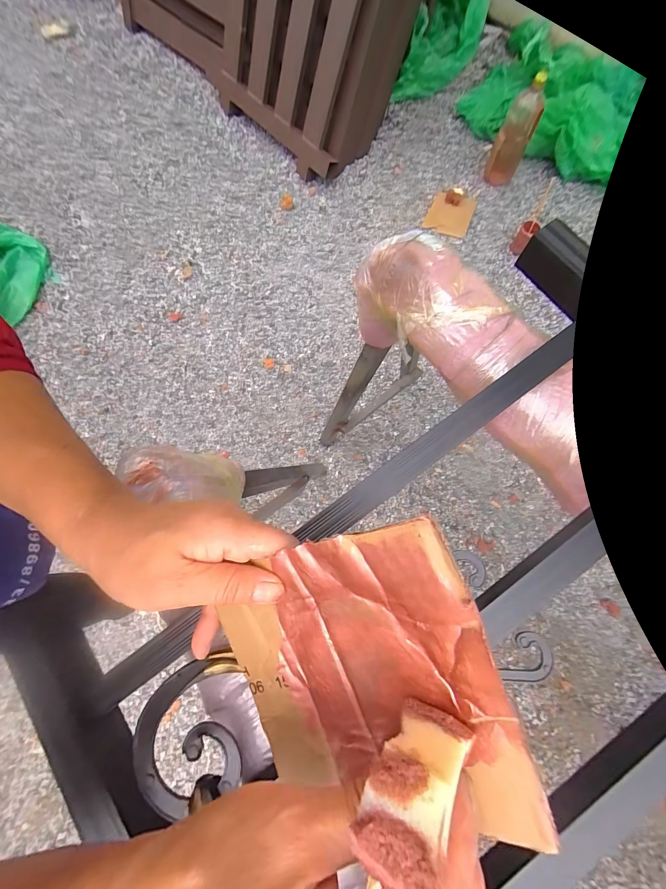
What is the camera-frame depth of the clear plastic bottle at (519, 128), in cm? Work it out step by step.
Edges: (544, 70), (491, 185)
Actual size across the line of sight ≈ 43.3 cm
Apparent size = √((544 - 491)² + (185 - 70)²) = 127 px
Focal length ≈ 330 px
Depth = focal length × actual size / apparent size = 330 × 43.3 / 127 = 112.5 cm
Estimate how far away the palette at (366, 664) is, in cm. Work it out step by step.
Edges: (419, 517), (544, 853)
Actual size across the line of sight ≈ 19.5 cm
Apparent size = √((544 - 419)² + (853 - 517)²) = 358 px
Depth = focal length × actual size / apparent size = 330 × 19.5 / 358 = 18.0 cm
